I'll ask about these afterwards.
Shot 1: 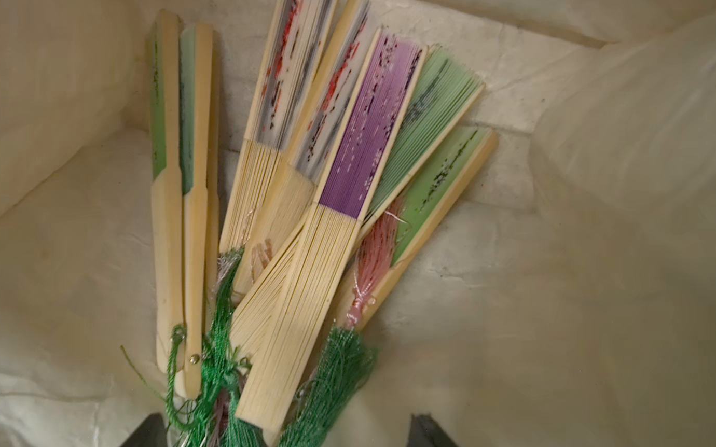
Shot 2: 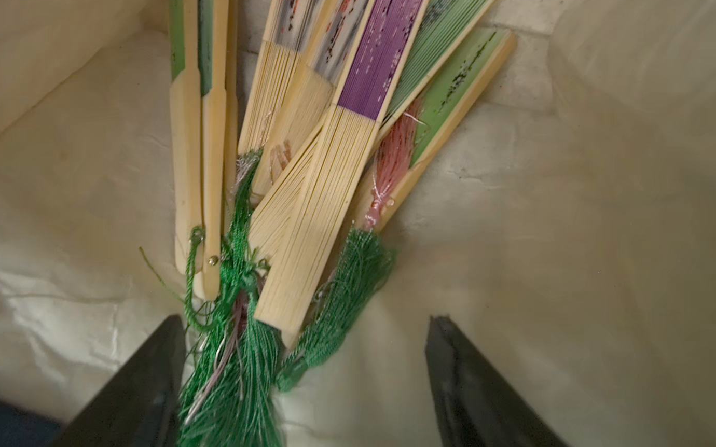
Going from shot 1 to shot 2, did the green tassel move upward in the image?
yes

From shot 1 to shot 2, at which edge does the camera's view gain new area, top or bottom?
bottom

